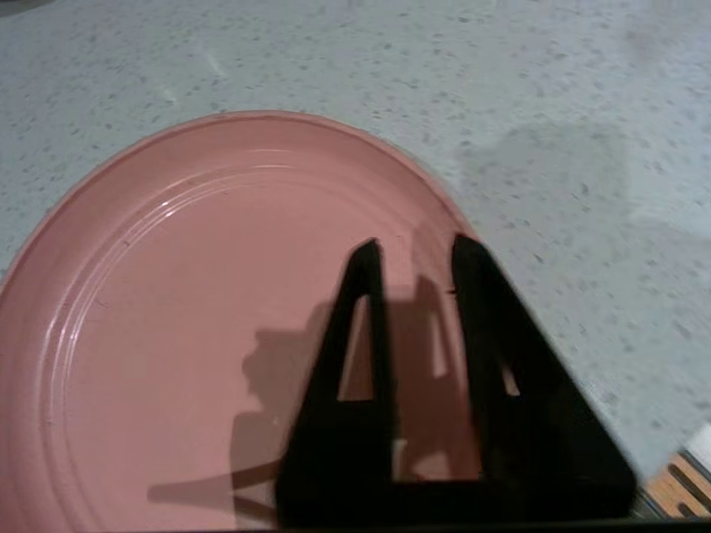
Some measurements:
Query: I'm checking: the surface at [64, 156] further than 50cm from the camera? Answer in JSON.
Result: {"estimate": false}
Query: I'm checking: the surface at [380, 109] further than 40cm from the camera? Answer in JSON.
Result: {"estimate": false}
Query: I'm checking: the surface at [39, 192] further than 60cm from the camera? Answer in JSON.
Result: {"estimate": false}
